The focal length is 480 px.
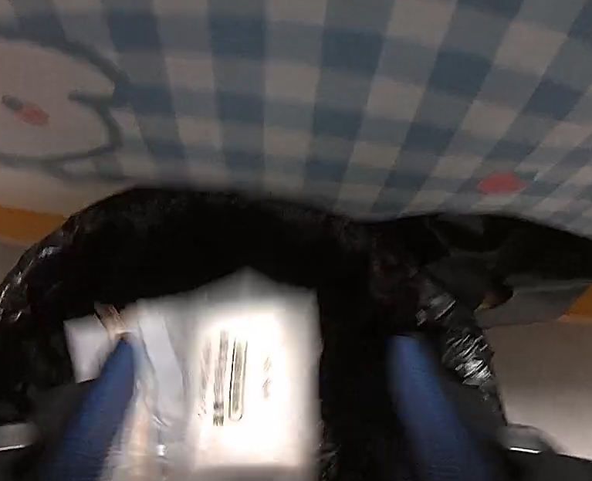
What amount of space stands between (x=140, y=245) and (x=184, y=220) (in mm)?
31

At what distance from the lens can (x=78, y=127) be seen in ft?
0.536

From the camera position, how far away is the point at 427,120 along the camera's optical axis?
0.453ft

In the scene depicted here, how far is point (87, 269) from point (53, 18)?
165 mm

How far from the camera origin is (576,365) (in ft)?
1.555

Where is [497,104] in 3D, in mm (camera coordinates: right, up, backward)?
(59, 39, -125)

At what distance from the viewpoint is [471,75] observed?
0.385ft

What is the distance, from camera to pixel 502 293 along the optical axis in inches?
12.21

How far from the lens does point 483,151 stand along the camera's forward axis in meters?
0.148

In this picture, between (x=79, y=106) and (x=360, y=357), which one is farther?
(x=360, y=357)

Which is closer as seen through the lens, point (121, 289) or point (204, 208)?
point (204, 208)

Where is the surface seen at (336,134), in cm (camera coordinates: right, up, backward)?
(1.3, 3.4, -15.2)

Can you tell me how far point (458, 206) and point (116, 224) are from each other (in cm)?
16.8

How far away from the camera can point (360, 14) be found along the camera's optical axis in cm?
10.4

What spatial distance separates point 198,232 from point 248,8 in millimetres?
163

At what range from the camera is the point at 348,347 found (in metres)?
0.281

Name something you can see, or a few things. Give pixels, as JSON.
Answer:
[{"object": "white cotton-pad packet", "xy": [246, 387]}]
